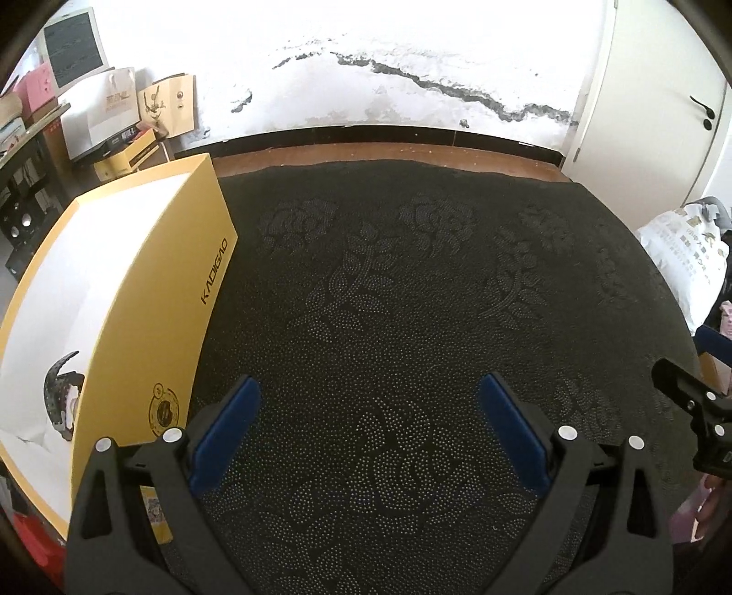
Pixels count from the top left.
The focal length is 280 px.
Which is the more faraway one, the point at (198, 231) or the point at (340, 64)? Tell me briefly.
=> The point at (340, 64) lies farther out.
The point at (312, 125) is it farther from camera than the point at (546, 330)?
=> Yes.
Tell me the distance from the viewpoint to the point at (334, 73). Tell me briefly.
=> It's about 42.0 inches away.
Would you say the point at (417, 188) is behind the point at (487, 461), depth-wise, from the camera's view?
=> Yes.
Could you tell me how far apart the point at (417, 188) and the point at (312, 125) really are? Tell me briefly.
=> Roughly 50.5 inches in a straight line.
